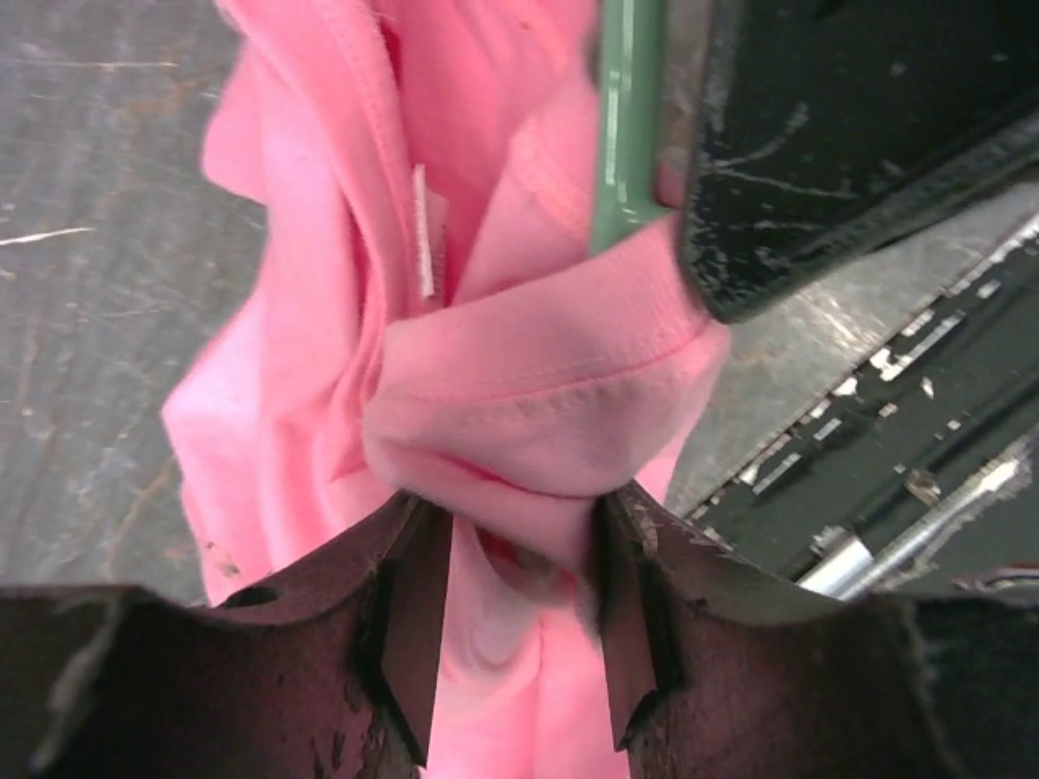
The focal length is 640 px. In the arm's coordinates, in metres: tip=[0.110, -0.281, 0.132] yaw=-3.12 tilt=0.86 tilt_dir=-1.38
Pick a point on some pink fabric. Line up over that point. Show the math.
Pink fabric: pixel (557, 380)
Spot straight below the gripper: (519, 470)
Error right in the picture ≈ 0.016 m
Error up in the picture ≈ 0.022 m
Picture right, in the arm's axes = (cos(yaw), sin(yaw)) = (cos(-3.12), sin(-3.12)) = (-1.000, -0.022)
Picture up, in the arm's axes = (-sin(yaw), cos(yaw)) = (0.022, -1.000)
Move = error right × picture right + error up × picture up = 0.016 × (-1.000, -0.022) + 0.022 × (0.022, -1.000) = (-0.016, -0.022) m
New position = tip + move = (0.110, -0.281) + (-0.016, -0.022) = (0.094, -0.303) m
Length of the move = √((-0.016)² + (-0.022)²) = 0.027 m
Already lined up (within 0.02 m)? 0.027 ≥ 0.02, so no
